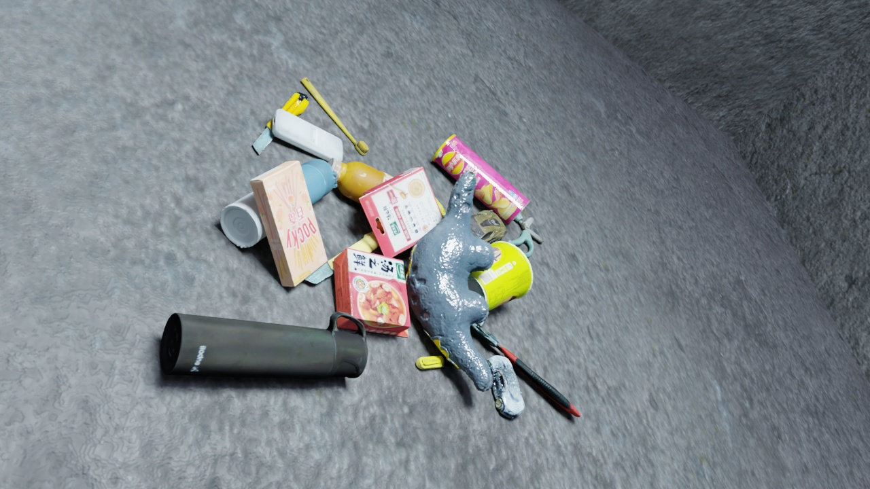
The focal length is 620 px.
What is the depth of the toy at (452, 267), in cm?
98.9
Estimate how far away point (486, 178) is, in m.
1.254
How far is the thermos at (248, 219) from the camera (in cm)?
92.8
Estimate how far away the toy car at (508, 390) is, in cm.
100.5
